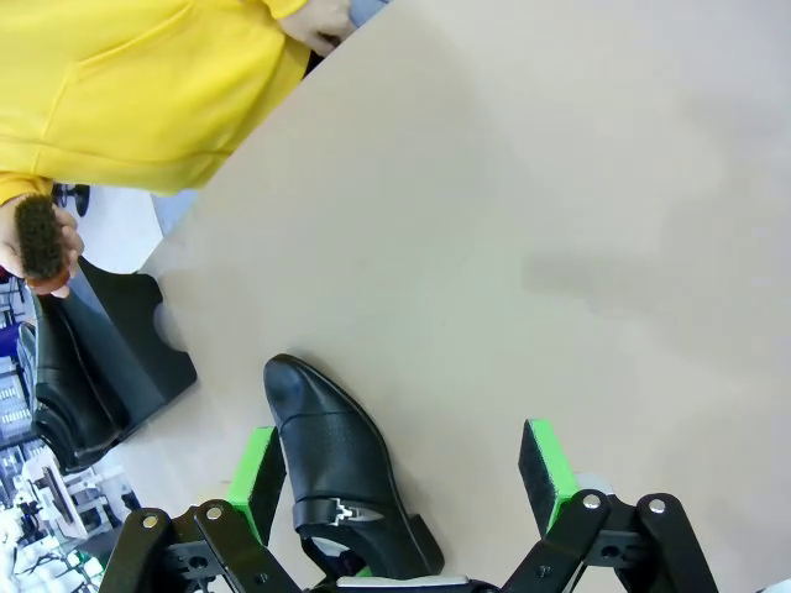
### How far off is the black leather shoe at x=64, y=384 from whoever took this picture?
0.51 m

